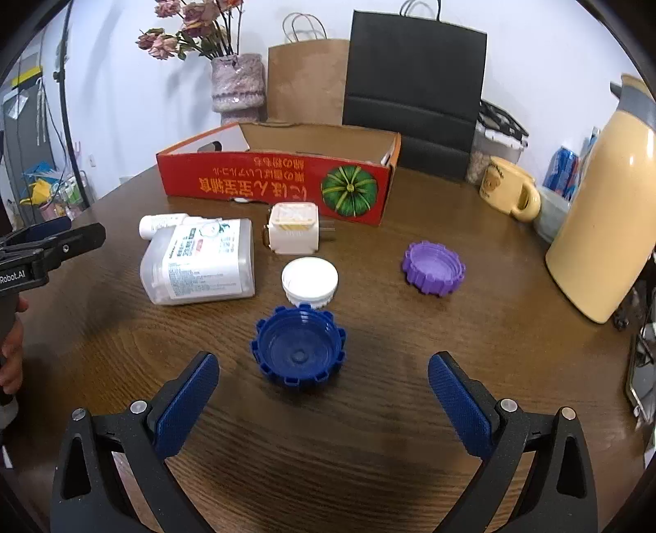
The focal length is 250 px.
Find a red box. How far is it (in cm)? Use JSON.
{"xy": [340, 169], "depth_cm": 23.0}
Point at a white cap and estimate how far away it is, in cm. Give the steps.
Pixel: (308, 278)
Edges: (281, 277), (336, 286)
Size in the image = √((336 − 281)² + (286 − 277)²) = 56 px
Physical size ≈ 4.0 cm
Depth = focal length × physical size ÷ size in the image = 250 × 4.0 ÷ 56 = 17.9 cm
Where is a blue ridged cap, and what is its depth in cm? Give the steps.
Pixel: (297, 348)
Edges: (251, 352), (345, 338)
Size in the image = √((345 − 251)² + (352 − 338)²) = 95 px
Physical size ≈ 5.3 cm
Depth = focal length × physical size ÷ size in the image = 250 × 5.3 ÷ 95 = 13.9 cm
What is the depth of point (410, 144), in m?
0.405
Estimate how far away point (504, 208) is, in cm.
33.6
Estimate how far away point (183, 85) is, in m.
0.534
